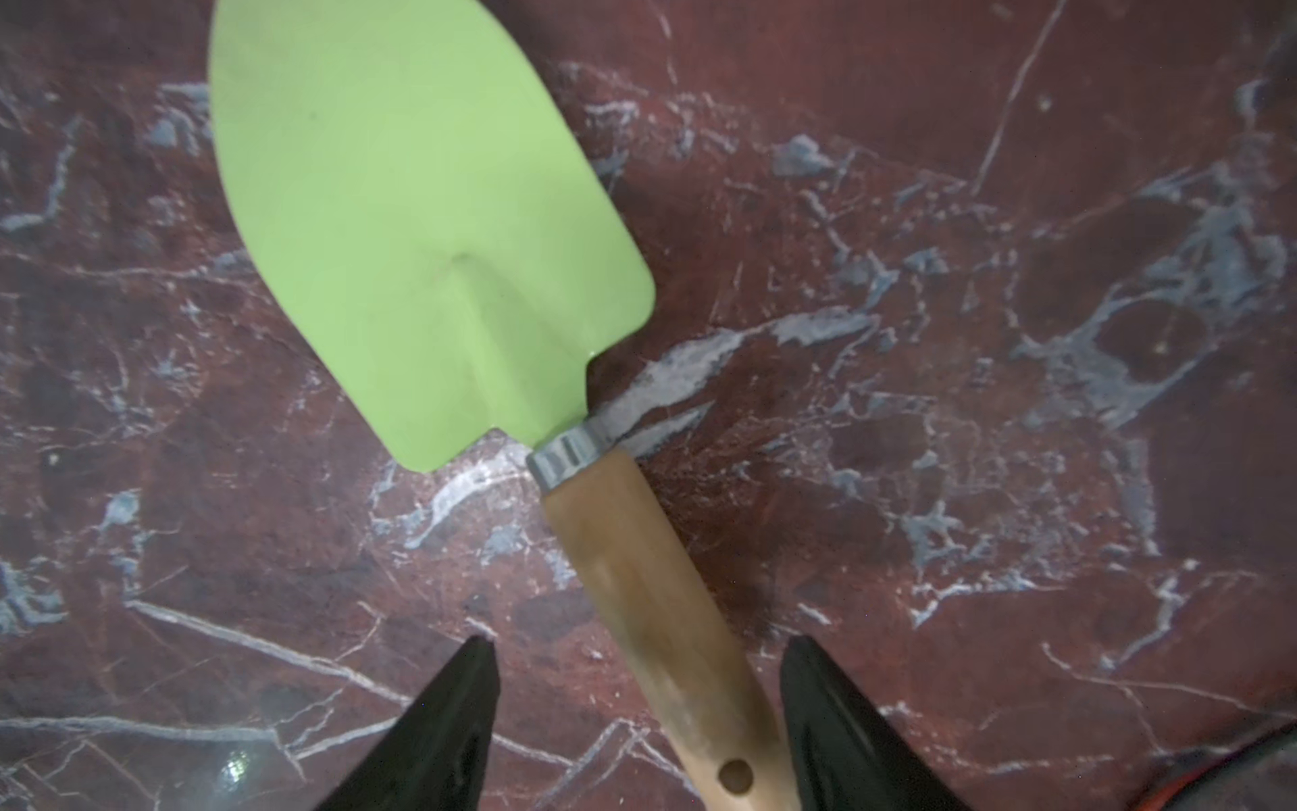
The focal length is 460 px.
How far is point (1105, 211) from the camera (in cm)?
9.0
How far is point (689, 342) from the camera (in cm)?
10.4
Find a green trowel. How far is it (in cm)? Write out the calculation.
Location: (443, 251)
Edges: (404, 464), (640, 325)
Size in pixels = √((640 − 404)² + (464 − 325)²) = 274 px
Real size ≈ 6.3 cm
Distance = focal length × real size ÷ size in pixels = 460 × 6.3 ÷ 274 = 10.6 cm
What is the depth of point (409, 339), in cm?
10.4
